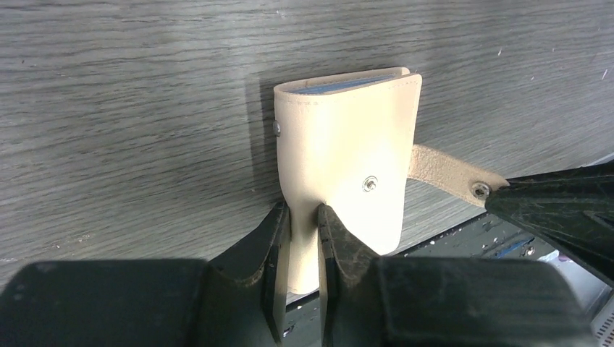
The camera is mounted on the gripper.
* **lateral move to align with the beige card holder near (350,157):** Right by 0.9 inches
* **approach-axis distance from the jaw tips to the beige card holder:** 0.4 inches
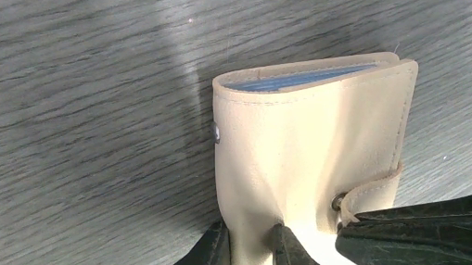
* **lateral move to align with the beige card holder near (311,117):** Right by 0.8 inches
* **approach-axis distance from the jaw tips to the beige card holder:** 0.5 inches
